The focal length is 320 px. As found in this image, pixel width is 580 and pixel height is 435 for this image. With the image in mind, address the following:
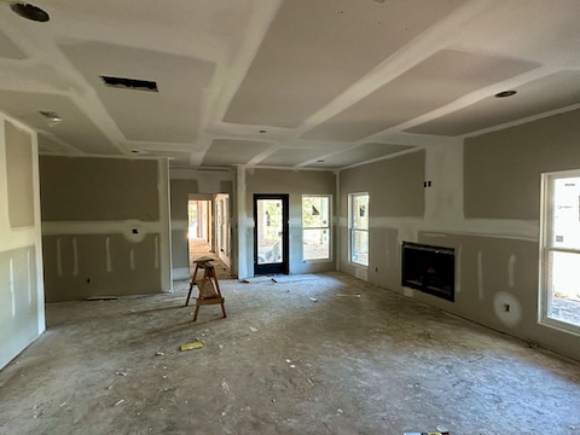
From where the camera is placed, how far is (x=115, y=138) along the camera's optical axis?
4393 millimetres

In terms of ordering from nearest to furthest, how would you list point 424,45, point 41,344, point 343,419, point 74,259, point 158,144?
1. point 424,45
2. point 343,419
3. point 41,344
4. point 158,144
5. point 74,259

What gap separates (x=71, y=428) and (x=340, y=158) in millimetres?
5467

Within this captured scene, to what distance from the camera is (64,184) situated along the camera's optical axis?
5542 mm

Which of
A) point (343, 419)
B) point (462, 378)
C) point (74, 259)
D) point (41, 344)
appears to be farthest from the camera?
point (74, 259)

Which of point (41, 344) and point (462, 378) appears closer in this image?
point (462, 378)

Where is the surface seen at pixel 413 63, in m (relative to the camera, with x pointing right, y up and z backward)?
(0.83, 1.03, -2.18)

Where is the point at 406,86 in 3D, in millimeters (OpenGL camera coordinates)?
(930, 1040, -2587)

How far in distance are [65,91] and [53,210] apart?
12.2 ft

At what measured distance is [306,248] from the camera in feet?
25.8

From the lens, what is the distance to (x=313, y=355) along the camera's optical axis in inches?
130

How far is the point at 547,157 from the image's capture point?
3406mm

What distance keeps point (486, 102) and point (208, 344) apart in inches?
148

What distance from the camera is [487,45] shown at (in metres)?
1.94

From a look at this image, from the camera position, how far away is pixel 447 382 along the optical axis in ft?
9.12

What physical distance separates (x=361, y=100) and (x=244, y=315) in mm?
3246

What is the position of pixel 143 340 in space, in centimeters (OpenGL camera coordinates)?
(-170, -143, -376)

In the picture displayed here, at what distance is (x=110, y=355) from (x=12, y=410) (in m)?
0.94

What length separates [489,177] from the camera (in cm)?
407

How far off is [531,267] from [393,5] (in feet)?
11.1

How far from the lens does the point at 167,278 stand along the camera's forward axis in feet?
19.9

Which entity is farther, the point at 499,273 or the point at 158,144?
the point at 158,144

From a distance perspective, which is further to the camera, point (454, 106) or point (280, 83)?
point (454, 106)
